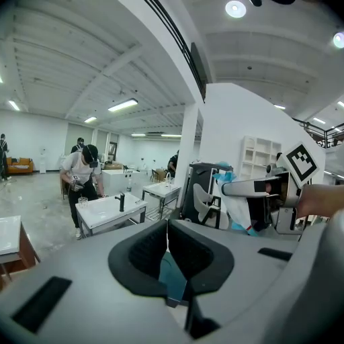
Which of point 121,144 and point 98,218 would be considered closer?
point 98,218

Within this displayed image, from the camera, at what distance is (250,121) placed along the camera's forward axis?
2.432 m

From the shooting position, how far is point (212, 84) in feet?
9.201

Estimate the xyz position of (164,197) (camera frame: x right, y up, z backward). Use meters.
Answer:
(-0.126, -0.417, -1.658)

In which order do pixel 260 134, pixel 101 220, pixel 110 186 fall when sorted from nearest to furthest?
pixel 101 220 → pixel 260 134 → pixel 110 186

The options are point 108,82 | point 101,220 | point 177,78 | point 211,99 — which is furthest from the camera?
point 211,99

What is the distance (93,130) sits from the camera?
481.9 cm

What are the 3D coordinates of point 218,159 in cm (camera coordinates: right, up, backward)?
(140.8, 37.2, -292.9)

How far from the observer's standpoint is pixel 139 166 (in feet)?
20.781

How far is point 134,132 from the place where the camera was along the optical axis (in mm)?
5607

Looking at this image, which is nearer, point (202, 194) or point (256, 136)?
point (202, 194)

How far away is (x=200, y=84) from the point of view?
2867mm

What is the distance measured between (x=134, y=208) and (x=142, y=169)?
549.0cm

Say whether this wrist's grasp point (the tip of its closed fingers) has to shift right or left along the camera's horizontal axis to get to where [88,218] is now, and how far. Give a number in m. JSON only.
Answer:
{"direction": "left", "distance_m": 0.710}

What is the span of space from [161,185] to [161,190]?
0.357 metres

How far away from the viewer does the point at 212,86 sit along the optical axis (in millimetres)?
2803

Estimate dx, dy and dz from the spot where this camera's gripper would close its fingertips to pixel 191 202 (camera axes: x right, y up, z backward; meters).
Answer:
(0.327, -0.474, -1.597)

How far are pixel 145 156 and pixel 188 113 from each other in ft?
15.031

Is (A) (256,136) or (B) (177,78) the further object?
(A) (256,136)

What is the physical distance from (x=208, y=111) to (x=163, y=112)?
1.508 meters

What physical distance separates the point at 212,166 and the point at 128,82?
2.658 meters

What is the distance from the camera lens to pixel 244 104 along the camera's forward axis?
245.4 centimetres

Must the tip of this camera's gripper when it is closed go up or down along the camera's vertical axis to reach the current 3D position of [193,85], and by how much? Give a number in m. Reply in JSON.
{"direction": "up", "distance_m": 1.936}

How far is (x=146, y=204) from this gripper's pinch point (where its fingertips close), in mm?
1243

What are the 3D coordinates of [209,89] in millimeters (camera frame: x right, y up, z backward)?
(1318, 2847, -2865)

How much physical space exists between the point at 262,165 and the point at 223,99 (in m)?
2.352

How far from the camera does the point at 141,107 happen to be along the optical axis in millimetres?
3223
